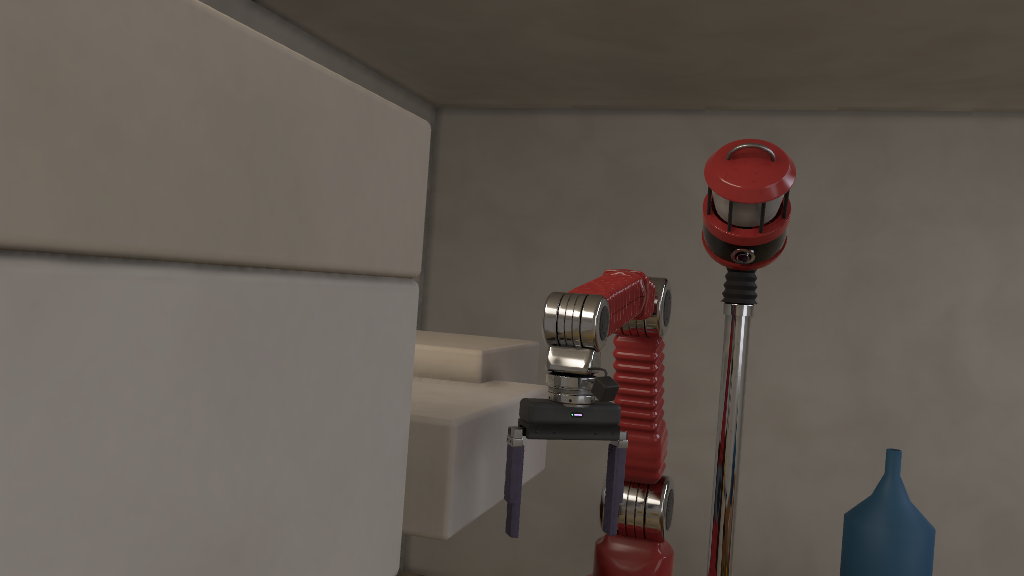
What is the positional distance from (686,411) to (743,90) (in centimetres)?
138.2

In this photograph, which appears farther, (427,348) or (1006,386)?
(1006,386)

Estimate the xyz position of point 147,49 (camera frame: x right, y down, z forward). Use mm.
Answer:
(-227, -148, 530)

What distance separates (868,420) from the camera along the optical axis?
3520 mm

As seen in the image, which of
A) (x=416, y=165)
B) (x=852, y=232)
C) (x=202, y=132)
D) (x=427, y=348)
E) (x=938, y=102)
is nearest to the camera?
(x=202, y=132)

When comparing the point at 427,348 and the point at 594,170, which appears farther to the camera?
the point at 594,170

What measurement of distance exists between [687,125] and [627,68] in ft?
2.324

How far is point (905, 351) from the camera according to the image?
11.428 feet

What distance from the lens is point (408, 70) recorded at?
3418mm

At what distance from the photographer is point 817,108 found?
356.7 centimetres

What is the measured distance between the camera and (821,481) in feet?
11.710

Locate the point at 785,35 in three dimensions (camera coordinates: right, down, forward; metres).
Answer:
(0.845, -0.780, 2.630)

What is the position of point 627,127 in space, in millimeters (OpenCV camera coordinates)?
(520, -723, 3837)

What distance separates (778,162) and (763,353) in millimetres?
2288

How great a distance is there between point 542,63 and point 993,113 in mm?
1832

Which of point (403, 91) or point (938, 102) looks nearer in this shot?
point (938, 102)

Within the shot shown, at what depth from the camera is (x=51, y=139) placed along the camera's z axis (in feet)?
1.527

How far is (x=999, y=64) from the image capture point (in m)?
2.770

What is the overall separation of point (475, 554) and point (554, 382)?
122.98 inches

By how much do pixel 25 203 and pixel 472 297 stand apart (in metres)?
3.590

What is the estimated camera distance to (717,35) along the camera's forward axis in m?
2.678

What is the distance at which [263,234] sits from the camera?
0.663 metres

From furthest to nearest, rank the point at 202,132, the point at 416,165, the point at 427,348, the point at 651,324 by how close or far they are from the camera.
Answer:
1. the point at 427,348
2. the point at 651,324
3. the point at 416,165
4. the point at 202,132
